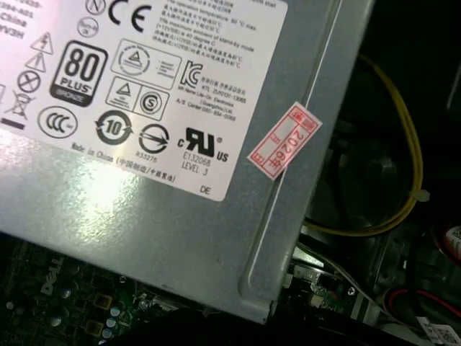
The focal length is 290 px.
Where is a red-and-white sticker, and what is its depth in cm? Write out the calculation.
Location: (285, 140)
Edge pixels: (260, 169), (309, 112)
Apparent size = sqrt((309 - 260)^2 + (169 - 112)^2) = 75 px
Physical size: about 1.5 cm
Depth = focal length * physical size / apparent size = 290 * 1.5 / 75 = 5.8 cm
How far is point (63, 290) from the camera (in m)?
0.192
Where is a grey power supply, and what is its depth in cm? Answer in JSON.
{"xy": [180, 238], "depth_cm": 5.5}
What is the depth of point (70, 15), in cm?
5.6
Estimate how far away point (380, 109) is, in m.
0.177
